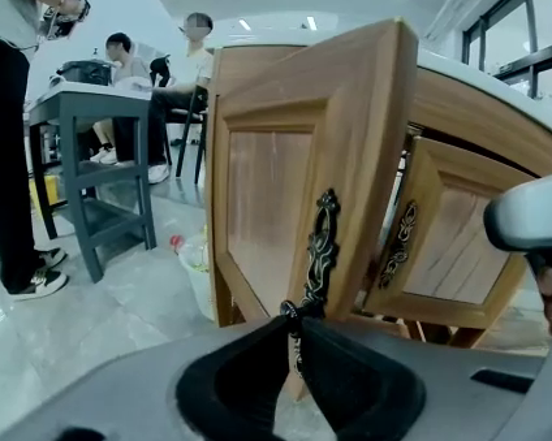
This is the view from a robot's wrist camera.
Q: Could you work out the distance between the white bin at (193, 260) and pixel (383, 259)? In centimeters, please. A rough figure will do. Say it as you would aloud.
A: Fifty-one centimetres.
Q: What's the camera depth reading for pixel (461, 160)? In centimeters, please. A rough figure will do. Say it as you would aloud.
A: Eighteen centimetres.
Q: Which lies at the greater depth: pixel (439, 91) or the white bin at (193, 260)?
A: The white bin at (193, 260).
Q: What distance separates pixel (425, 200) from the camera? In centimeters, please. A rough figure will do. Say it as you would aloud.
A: Twenty-two centimetres.
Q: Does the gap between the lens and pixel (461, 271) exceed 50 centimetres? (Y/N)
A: N.
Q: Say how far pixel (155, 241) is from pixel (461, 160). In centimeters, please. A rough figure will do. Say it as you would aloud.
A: One hundred twenty-two centimetres.
